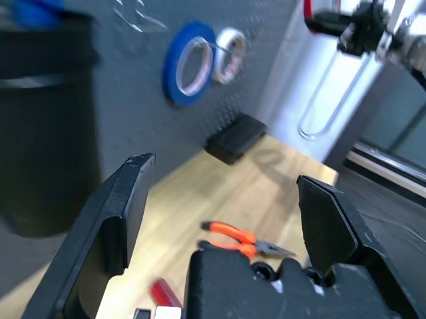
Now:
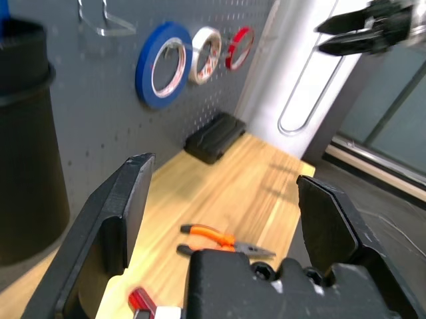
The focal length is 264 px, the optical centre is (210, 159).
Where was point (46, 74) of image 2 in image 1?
[89, 60]
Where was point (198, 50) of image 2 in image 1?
[221, 50]
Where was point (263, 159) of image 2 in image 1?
[283, 161]
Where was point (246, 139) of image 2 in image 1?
[266, 141]
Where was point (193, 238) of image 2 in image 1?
[213, 235]
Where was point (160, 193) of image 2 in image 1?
[181, 190]
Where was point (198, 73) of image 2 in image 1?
[221, 73]
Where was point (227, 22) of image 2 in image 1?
[250, 24]
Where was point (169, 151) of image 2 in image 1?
[191, 149]
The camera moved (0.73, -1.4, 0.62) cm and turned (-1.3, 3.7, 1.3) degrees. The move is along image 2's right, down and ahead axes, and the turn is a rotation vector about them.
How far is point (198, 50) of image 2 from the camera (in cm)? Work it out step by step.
In image 1: (221, 50)
Lens distortion: small
With the camera's turn undone = (221, 50) rotated by (1.3, -3.7, -1.3) degrees = (201, 43)
Parallax in y = 43 - 50 = -7 px, too small to triangulate
Estimated depth ≈ 40.0 cm
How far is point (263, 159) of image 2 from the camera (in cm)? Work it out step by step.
In image 1: (283, 161)
Lens distortion: small
With the camera's turn undone = (283, 161) rotated by (1.3, -3.7, -1.3) degrees = (265, 154)
Parallax in y = 154 - 159 = -5 px, too small to triangulate
Estimated depth ≈ 66.1 cm
